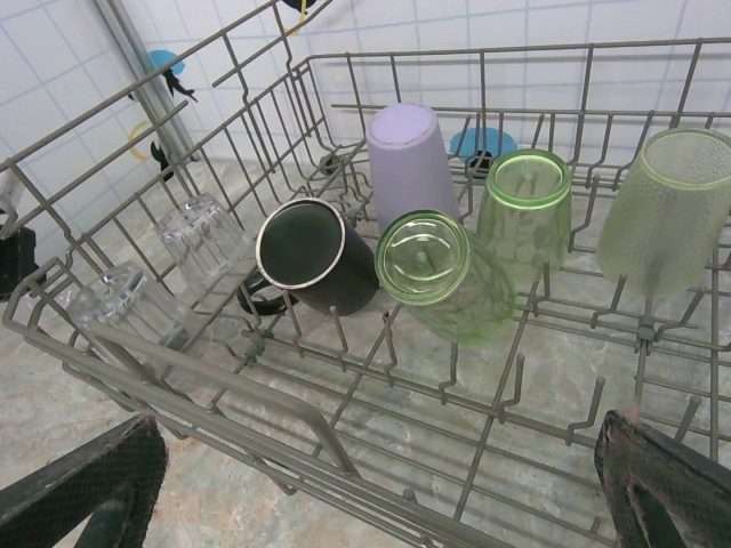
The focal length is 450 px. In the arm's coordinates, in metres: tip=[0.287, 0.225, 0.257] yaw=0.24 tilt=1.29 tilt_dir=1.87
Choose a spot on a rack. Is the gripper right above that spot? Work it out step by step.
Rack: at (438, 442)
Going straight down, the gripper lands: below the picture
Error right in the picture ≈ -0.004 m
Error up in the picture ≈ 0.121 m
Picture right, in the arm's axes = (cos(yaw), sin(yaw)) = (cos(0.24), sin(0.24)) = (0.971, 0.238)
Picture up, in the arm's axes = (-sin(yaw), cos(yaw)) = (-0.238, 0.971)
Move = error right × picture right + error up × picture up = -0.004 × (0.971, 0.238) + 0.121 × (-0.238, 0.971) = (-0.033, 0.117) m
Target = tip + move = (0.287, 0.225) + (-0.033, 0.117) = (0.254, 0.342) m
Length of the move = √((-0.033)² + 0.117²) = 0.122 m
Lined up (within 0.02 m)? 0.122 ≥ 0.02, so no
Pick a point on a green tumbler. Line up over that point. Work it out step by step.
Green tumbler: at (432, 268)
Going straight down, the gripper lands: below the picture
Error right in the picture ≈ 0.014 m
Error up in the picture ≈ 0.153 m
Picture right, in the arm's axes = (cos(yaw), sin(yaw)) = (cos(0.24), sin(0.24)) = (0.971, 0.238)
Picture up, in the arm's axes = (-sin(yaw), cos(yaw)) = (-0.238, 0.971)
Move = error right × picture right + error up × picture up = 0.014 × (0.971, 0.238) + 0.153 × (-0.238, 0.971) = (-0.023, 0.152) m
Target = tip + move = (0.287, 0.225) + (-0.023, 0.152) = (0.264, 0.377) m
Length of the move = √((-0.023)² + 0.152²) = 0.154 m
Lined up already (within 0.02 m)? 0.154 ≥ 0.02, so no
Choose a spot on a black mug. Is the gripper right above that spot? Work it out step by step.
Black mug: at (313, 256)
Going straight down, the gripper lands: below the picture
Error right in the picture ≈ -0.078 m
Error up in the picture ≈ 0.224 m
Picture right, in the arm's axes = (cos(yaw), sin(yaw)) = (cos(0.24), sin(0.24)) = (0.971, 0.238)
Picture up, in the arm's axes = (-sin(yaw), cos(yaw)) = (-0.238, 0.971)
Move = error right × picture right + error up × picture up = -0.078 × (0.971, 0.238) + 0.224 × (-0.238, 0.971) = (-0.129, 0.199) m
Target = tip + move = (0.287, 0.225) + (-0.129, 0.199) = (0.158, 0.424) m
Length of the move = √((-0.129)² + 0.199²) = 0.237 m
Lined up (within 0.02 m)? 0.237 ≥ 0.02, so no
